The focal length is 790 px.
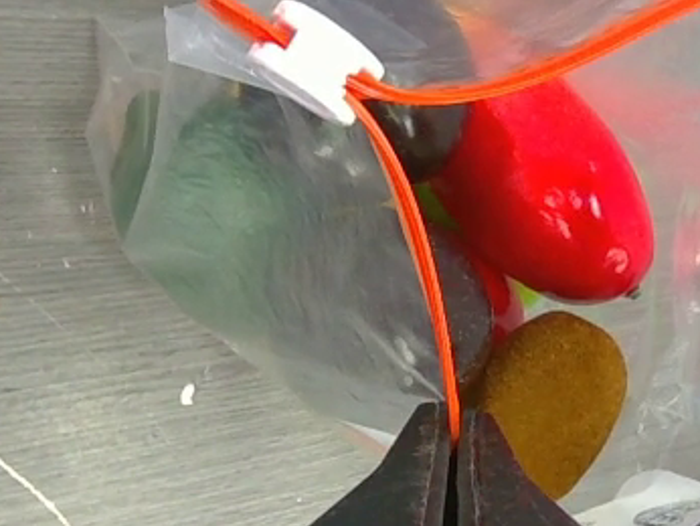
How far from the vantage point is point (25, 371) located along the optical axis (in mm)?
322

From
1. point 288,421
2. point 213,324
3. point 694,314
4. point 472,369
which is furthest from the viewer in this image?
point 694,314

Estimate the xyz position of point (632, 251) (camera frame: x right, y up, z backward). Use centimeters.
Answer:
(8.8, 0.4, -24.0)

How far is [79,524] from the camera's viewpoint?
0.332m

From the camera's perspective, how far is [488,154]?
0.773 ft

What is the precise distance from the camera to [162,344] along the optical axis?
13.38 inches

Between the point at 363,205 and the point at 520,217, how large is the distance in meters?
0.049

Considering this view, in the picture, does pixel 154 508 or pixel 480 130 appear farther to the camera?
pixel 154 508

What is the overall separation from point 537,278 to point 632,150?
0.215 meters

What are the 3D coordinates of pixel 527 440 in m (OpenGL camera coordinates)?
(0.054, -0.054, -0.236)

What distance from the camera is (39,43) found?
317 millimetres

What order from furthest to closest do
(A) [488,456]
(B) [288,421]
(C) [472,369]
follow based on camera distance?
(B) [288,421]
(C) [472,369]
(A) [488,456]

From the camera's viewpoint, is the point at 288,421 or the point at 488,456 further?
the point at 288,421

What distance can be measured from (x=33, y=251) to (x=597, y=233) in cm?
21.2

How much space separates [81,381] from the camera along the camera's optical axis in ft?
1.079

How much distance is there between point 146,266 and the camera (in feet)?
1.091

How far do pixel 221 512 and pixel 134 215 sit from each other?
0.134 metres

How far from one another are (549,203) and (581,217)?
0.43 inches

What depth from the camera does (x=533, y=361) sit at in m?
0.238

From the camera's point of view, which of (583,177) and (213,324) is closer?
(583,177)

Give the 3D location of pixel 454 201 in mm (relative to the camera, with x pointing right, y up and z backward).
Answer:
(32, 19, -246)

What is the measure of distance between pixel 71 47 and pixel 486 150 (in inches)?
6.83

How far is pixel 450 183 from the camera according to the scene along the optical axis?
0.797ft
